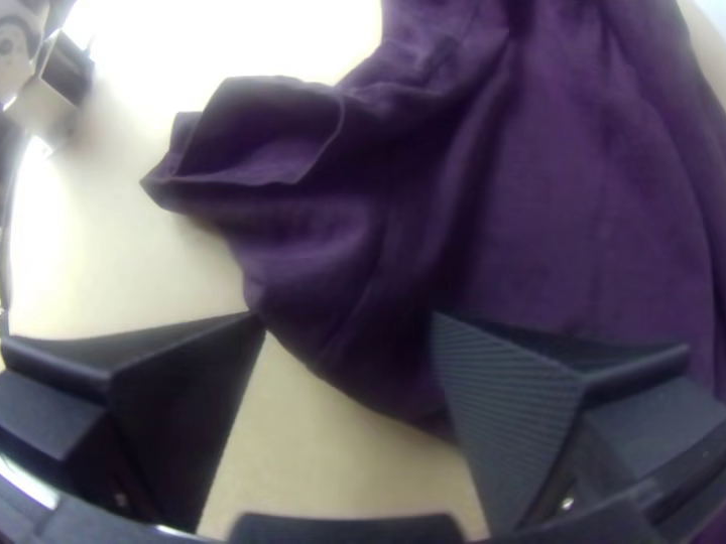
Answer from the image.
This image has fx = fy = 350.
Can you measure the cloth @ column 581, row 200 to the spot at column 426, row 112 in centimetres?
~8 centimetres
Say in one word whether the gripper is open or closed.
Open
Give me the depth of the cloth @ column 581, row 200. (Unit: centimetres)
~13 centimetres
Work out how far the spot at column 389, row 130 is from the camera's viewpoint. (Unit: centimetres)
~12 centimetres
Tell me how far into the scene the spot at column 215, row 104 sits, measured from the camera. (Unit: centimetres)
~12 centimetres
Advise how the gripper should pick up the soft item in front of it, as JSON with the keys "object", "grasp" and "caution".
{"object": "cloth", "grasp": "pinch a raised fold or edge between the fingers", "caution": "lift slowly so it does not slip or snag"}
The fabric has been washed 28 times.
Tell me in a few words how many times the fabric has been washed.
28 times
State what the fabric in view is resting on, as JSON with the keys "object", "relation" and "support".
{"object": "purple fabric", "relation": "on", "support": "pale surface"}
